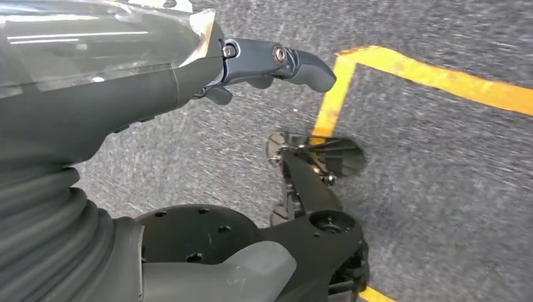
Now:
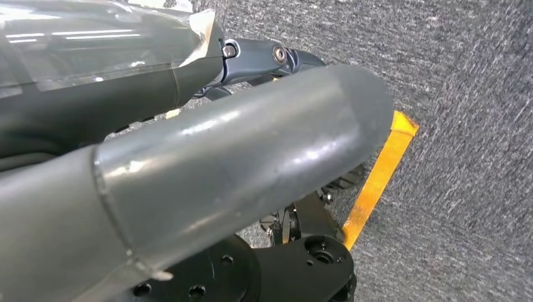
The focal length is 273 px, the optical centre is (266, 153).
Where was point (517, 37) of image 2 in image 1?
out of view
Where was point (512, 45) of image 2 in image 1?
out of view
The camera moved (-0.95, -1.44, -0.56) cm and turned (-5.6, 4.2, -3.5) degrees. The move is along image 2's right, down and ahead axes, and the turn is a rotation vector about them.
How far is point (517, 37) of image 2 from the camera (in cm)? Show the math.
Same point in image 1: out of view, so can't triangulate
Depth ≈ 6.4 cm
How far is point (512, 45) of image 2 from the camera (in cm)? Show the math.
Same point in image 1: out of view, so can't triangulate
Depth ≈ 6.5 cm
